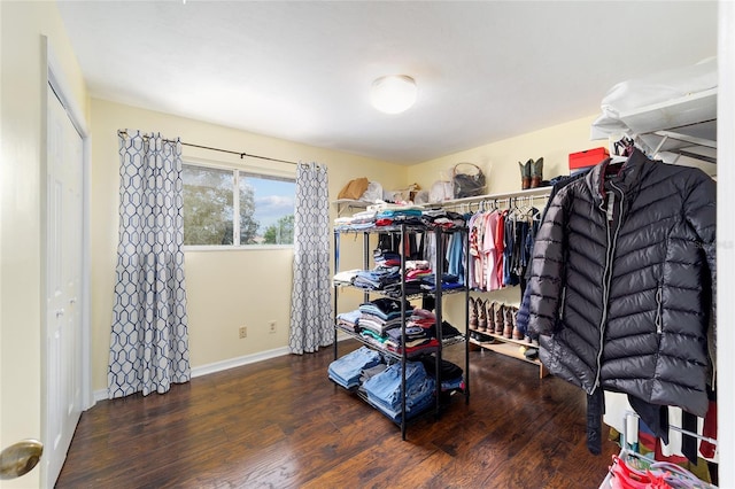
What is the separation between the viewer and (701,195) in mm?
1026

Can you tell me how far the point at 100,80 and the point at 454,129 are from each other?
2.99 metres

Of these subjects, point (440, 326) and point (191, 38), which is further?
point (440, 326)

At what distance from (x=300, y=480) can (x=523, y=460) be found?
129 cm

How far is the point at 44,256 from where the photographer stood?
1.08 metres

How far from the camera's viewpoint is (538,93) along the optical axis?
2.41m

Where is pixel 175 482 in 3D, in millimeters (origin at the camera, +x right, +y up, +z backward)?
(-1039, -1287, -1651)

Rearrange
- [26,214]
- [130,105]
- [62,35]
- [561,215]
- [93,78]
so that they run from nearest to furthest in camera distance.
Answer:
1. [26,214]
2. [561,215]
3. [62,35]
4. [93,78]
5. [130,105]

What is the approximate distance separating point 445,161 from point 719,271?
4.04 meters

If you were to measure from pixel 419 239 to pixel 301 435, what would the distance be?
2530 mm

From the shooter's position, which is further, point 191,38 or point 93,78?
point 93,78

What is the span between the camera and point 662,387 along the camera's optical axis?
3.36 ft

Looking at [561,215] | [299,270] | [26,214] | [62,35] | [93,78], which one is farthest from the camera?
[299,270]

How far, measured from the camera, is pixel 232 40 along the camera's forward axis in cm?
179

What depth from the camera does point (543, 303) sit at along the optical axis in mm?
1325

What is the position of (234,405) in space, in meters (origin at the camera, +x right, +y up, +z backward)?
(-1.05, -1.28, -2.42)

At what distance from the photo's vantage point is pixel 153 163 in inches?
104

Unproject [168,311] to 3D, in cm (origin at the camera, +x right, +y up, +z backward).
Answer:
(-175, -59, -268)

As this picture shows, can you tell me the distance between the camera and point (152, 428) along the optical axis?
6.94 feet

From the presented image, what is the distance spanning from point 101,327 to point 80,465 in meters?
1.06

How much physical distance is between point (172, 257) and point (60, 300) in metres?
1.01

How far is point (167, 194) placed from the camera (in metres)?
2.67

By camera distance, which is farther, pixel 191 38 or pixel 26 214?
pixel 191 38
